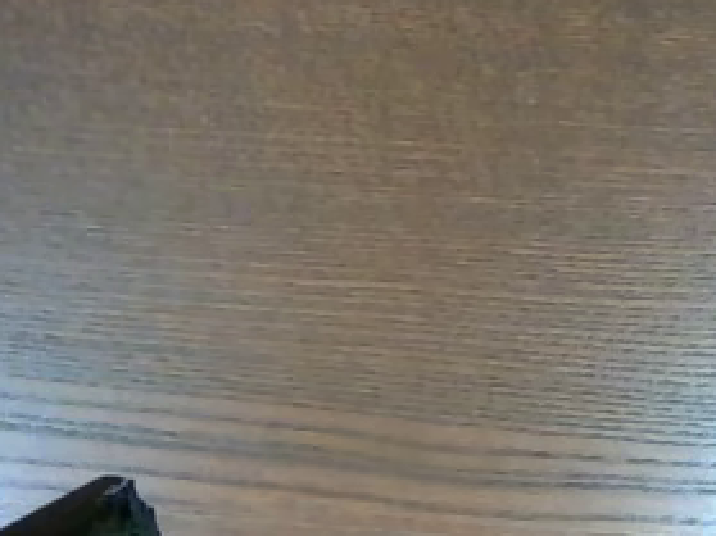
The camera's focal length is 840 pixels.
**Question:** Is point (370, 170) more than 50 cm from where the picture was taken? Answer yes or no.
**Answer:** no

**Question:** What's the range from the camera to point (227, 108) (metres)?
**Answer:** I'd estimate 0.224 m.

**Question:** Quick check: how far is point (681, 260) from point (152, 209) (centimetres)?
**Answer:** It comes to 14.1 cm.

